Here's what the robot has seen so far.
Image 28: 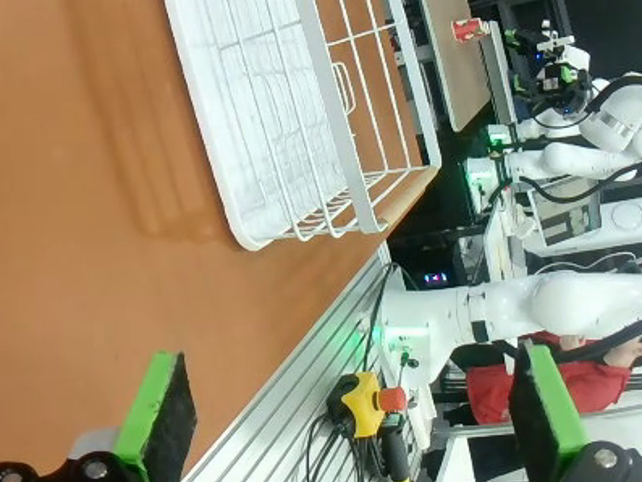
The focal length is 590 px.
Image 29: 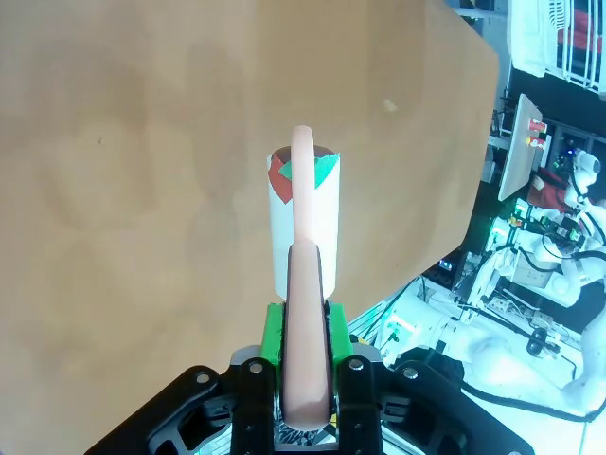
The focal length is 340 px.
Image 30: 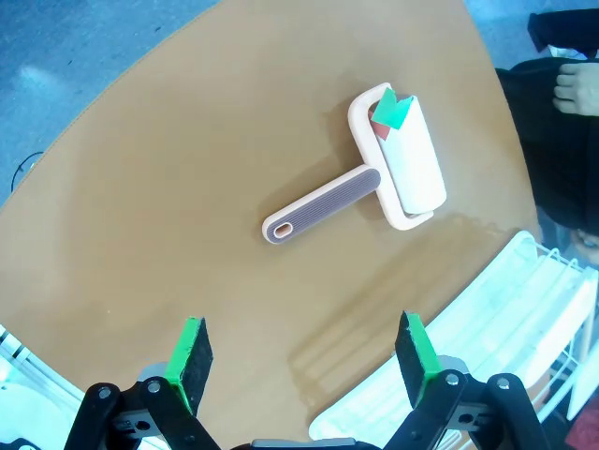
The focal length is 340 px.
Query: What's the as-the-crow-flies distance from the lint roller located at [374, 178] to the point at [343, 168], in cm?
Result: Around 3.1 centimeters
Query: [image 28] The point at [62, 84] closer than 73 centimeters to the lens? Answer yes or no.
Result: Yes
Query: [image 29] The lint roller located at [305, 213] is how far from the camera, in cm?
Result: Around 17.6 centimeters
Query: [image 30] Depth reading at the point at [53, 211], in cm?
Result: Around 23.5 centimeters
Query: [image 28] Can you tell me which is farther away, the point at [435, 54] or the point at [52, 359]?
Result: The point at [435, 54]
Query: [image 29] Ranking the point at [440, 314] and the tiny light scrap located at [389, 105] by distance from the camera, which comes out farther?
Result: The point at [440, 314]
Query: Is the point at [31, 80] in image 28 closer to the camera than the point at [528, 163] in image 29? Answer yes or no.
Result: Yes
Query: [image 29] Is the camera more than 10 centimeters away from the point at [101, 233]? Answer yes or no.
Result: Yes
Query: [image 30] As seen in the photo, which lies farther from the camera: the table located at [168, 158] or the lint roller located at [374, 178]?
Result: The lint roller
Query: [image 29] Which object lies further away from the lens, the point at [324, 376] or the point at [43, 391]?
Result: The point at [43, 391]
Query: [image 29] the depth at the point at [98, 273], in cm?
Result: Around 24.8 centimeters
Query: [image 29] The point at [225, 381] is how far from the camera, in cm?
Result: Around 11.5 centimeters
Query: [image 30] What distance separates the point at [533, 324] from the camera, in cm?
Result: Around 34.1 centimeters
